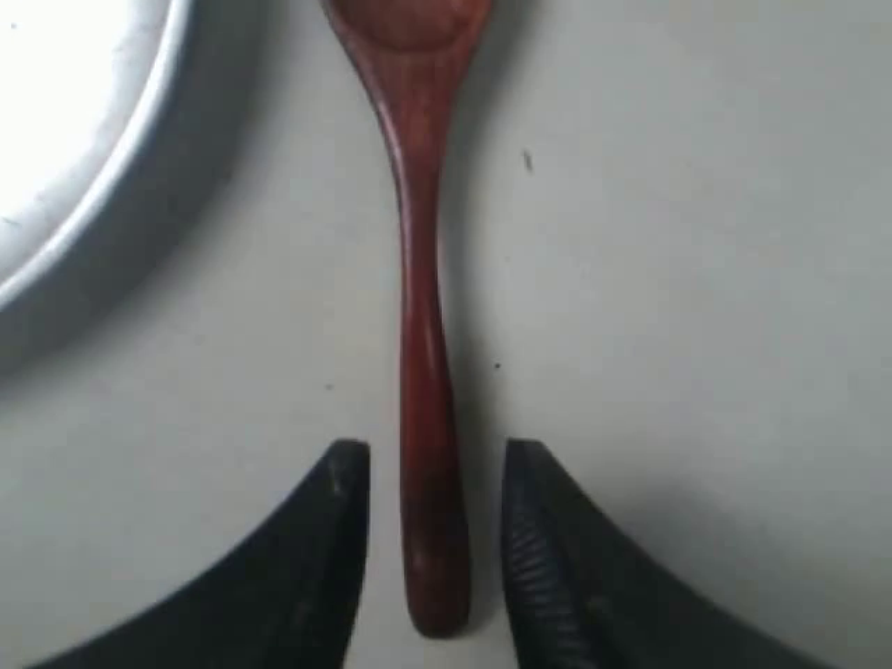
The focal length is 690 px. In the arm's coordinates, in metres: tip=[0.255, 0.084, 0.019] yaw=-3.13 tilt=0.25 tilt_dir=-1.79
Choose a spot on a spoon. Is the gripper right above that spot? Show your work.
Spoon: at (410, 48)
Going straight down, the gripper lands at: (432, 442)
Error right in the image ≈ -0.006 m
Error up in the image ≈ 0.081 m
Image right, in the arm's axes = (cos(yaw), sin(yaw)) = (cos(-3.13), sin(-3.13)) = (-1.000, -0.012)
Image up, in the arm's axes = (-sin(yaw), cos(yaw)) = (0.012, -1.000)
Move = error right × image right + error up × image up = -0.006 × (-1.000, -0.012) + 0.081 × (0.012, -1.000) = (0.007, -0.081) m
New position = tip + move = (0.255, 0.084) + (0.007, -0.081) = (0.262, 0.003) m
Length of the move = √(0.007² + (-0.081)²) = 0.081 m
Lined up (within 0.02 m)? 0.081 ≥ 0.02, so no
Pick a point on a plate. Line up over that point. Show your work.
Plate: at (88, 68)
Going straight down, the gripper lands at: (432, 442)
Error right in the image ≈ -0.070 m
Error up in the image ≈ 0.075 m
Image right, in the arm's axes = (cos(yaw), sin(yaw)) = (cos(-3.13), sin(-3.13)) = (-1.000, -0.012)
Image up, in the arm's axes = (-sin(yaw), cos(yaw)) = (0.012, -1.000)
Move = error right × image right + error up × image up = -0.070 × (-1.000, -0.012) + 0.075 × (0.012, -1.000) = (0.071, -0.074) m
New position = tip + move = (0.255, 0.084) + (0.071, -0.074) = (0.326, 0.010) m
Length of the move = √(0.071² + (-0.074)²) = 0.103 m
Lined up before the move (within 0.02 m)? 0.103 ≥ 0.02, so no
